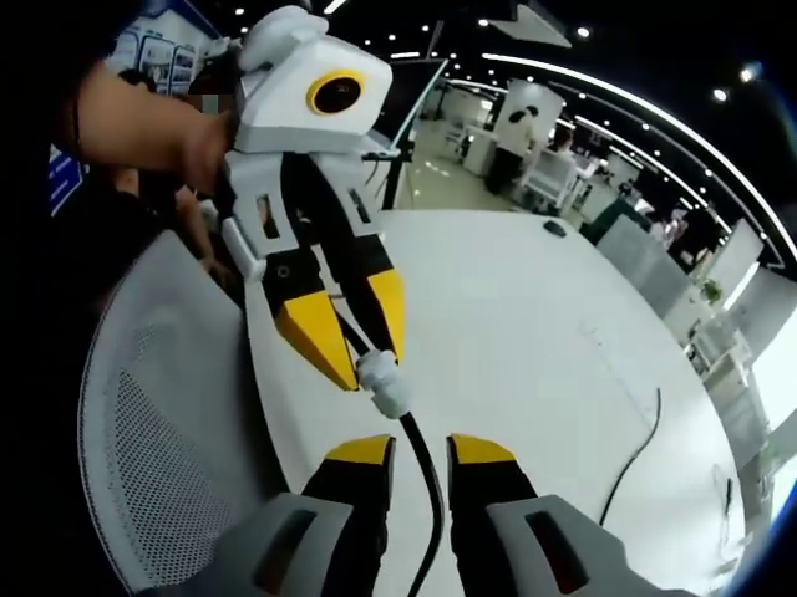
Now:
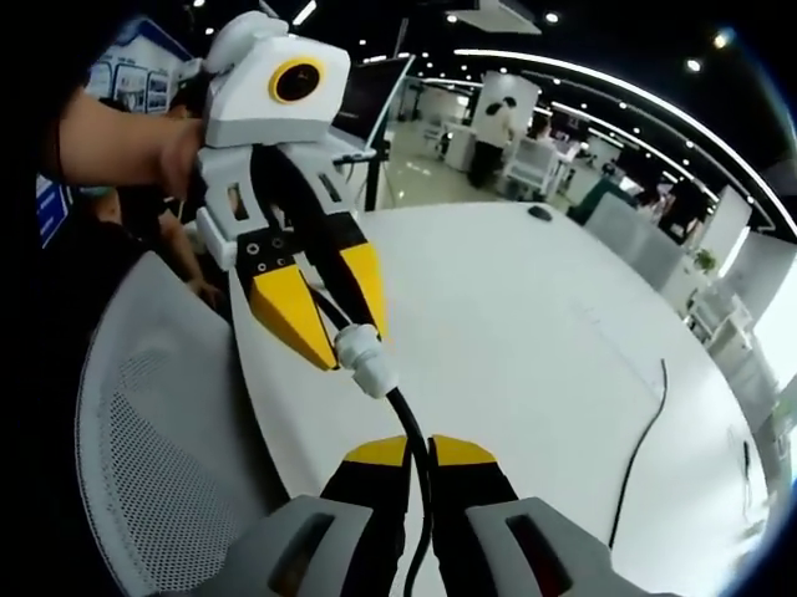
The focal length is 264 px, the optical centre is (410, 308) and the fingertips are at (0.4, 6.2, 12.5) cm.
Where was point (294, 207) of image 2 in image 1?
[322, 221]
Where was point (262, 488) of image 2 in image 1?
[261, 477]
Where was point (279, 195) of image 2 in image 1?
[308, 207]
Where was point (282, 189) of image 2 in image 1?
[311, 202]
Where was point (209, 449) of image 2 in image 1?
[212, 436]
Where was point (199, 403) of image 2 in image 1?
[206, 390]
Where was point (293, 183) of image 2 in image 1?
[323, 197]
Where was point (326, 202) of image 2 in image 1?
[356, 222]
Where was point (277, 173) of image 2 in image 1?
[307, 185]
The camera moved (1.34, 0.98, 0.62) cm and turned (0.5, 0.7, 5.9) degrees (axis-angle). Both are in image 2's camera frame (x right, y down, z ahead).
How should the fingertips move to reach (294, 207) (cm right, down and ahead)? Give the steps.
Match in image 1: (322, 221)
Lens distortion: too large to triangulate
Depth ≈ 13.6 cm
Right of the camera ≈ -6.8 cm
Down from the camera ≈ -6.0 cm
From the fingertips = (right, down, depth) - fingertips = (-6.8, -6.0, 13.6) - (0.4, 6.2, 12.5) = (-7.2, -12.2, 1.1) cm
Would closing now pinch that exact spot? no
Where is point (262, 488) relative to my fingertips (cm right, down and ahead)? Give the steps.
Match in image 1: (261, 477)
Lens distortion: too large to triangulate
Depth ≈ 18.9 cm
Right of the camera ≈ -15.0 cm
Down from the camera ≈ 18.2 cm
From the fingertips = (right, down, depth) - fingertips = (-15.0, 18.2, 18.9) - (0.4, 6.2, 12.5) = (-15.4, 12.0, 6.4) cm
Would closing now pinch that exact spot? no
